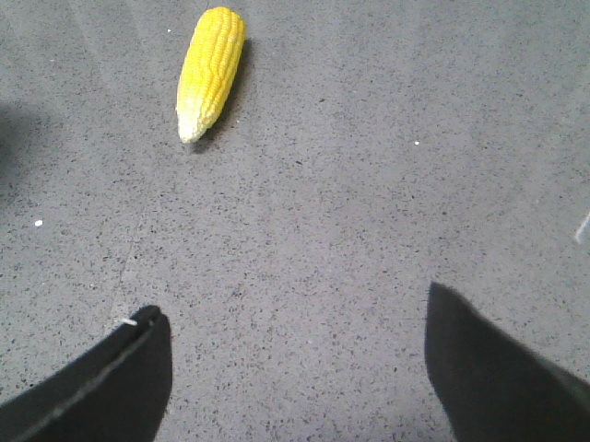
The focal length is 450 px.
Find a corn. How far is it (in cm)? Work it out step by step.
Position in the image: (209, 66)
Edge pixels: (182, 67), (231, 83)
Apparent size = √((231 − 182)² + (83 − 67)²) = 52 px
Actual size ≈ 4.5 cm
Distance = focal length × actual size ÷ apparent size = 450 × 4.5 ÷ 52 = 38.9 cm
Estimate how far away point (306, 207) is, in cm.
35.6
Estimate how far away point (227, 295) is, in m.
0.309
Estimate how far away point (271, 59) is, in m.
0.492
